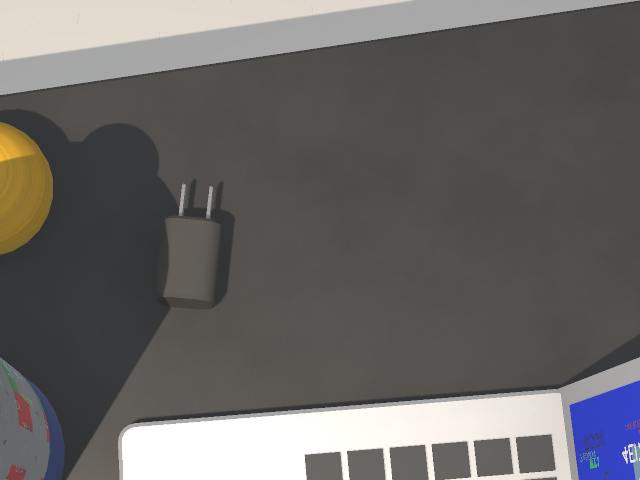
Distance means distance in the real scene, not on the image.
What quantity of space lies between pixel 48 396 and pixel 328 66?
20.6 cm

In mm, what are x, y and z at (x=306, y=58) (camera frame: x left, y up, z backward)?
(7, 89, -689)

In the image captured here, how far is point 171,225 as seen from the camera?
0.64 meters

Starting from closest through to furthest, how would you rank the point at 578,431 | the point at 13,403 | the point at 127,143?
the point at 13,403 → the point at 578,431 → the point at 127,143

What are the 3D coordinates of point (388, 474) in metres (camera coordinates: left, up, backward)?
(-0.031, -0.104, -0.629)

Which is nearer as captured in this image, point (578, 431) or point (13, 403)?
point (13, 403)

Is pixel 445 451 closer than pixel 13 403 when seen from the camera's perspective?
No

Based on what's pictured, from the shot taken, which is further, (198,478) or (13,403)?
(198,478)

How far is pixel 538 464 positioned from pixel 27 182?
25.9 cm

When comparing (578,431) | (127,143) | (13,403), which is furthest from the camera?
(127,143)

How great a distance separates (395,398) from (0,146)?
21.1 cm

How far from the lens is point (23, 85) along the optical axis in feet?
4.47

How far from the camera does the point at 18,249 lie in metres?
0.66

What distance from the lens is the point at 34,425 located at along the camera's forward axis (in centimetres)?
56.9

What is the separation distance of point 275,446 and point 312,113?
0.16 meters

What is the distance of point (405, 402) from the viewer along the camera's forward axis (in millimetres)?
639

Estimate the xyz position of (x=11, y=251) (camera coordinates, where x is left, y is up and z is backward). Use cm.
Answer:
(14.1, -0.5, -64.6)

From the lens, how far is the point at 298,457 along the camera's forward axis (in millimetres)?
631

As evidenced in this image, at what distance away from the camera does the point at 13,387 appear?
0.54m

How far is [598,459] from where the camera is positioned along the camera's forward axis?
1.975ft

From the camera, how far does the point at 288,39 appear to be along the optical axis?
1.38m

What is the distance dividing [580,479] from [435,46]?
8.66 inches

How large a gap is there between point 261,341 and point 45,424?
11.0cm
